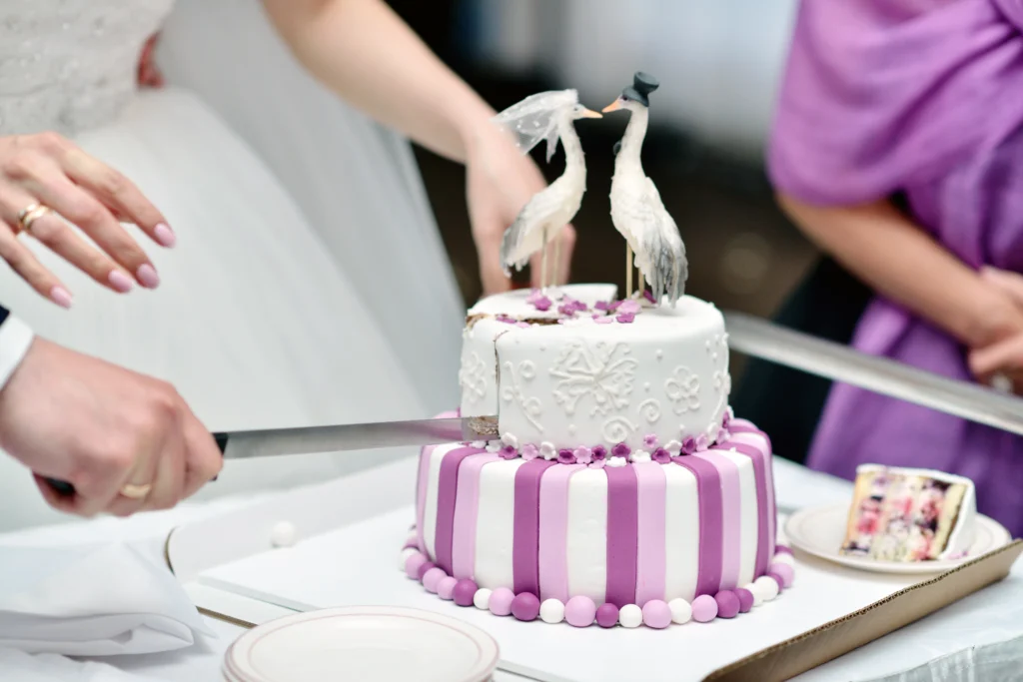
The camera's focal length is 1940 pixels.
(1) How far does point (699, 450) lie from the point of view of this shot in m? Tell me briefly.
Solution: Point (699, 450) has a depth from the camera of 1.43 metres.
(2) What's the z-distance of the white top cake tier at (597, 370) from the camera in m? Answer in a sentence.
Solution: In this image, the depth of the white top cake tier at (597, 370) is roughly 1.38 metres.
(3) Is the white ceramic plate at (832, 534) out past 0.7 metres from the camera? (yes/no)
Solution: Yes
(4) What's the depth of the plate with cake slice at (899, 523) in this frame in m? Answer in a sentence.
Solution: Along the camera's viewing axis, the plate with cake slice at (899, 523) is 1.52 metres out.
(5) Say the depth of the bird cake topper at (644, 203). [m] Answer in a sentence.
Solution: The bird cake topper at (644, 203) is at a depth of 1.45 metres.
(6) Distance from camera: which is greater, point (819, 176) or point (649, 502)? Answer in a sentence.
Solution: Of the pair point (819, 176) and point (649, 502), the one farther out is point (819, 176).
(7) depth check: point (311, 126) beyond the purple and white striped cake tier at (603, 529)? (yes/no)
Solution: Yes
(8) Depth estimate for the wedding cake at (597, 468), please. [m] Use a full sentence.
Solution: The distance from the camera to the wedding cake at (597, 468) comes out to 1.38 metres.
